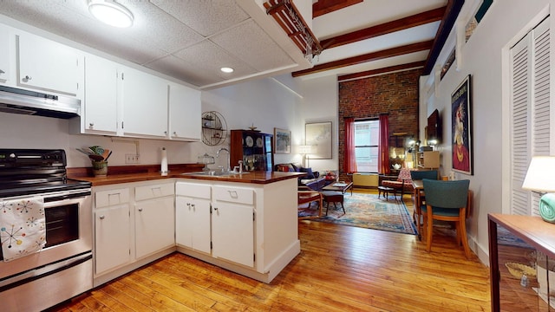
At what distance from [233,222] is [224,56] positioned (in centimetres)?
181

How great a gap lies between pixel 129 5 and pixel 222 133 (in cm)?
258

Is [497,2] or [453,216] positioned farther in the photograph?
[453,216]

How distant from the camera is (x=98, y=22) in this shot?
1.75 meters

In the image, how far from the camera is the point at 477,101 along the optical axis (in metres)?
2.44

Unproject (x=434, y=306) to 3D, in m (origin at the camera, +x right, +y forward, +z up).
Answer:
(1.21, 1.60, -1.17)

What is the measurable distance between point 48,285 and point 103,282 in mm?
420

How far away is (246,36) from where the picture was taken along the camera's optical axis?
1.96 meters

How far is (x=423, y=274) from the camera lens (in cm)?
204

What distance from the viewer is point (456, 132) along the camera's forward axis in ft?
10.3

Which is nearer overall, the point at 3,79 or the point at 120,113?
the point at 3,79

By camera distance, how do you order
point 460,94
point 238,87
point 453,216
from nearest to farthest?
point 453,216 < point 460,94 < point 238,87

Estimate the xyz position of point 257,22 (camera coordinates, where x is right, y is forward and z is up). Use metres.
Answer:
(-0.16, 1.74, 1.13)

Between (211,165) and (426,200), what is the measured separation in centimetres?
327

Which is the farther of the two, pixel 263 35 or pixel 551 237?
pixel 263 35

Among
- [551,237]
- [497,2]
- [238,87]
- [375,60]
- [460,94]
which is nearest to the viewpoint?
[551,237]

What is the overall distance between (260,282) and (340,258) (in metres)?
0.98

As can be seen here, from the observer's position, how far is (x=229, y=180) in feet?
6.65

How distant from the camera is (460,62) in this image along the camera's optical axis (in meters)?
2.99

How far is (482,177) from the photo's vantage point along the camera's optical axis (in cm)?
232

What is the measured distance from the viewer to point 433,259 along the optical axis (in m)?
2.33

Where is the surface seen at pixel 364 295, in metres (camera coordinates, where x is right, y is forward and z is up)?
(0.74, 1.74, -1.17)

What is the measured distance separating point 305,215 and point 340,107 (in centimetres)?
493
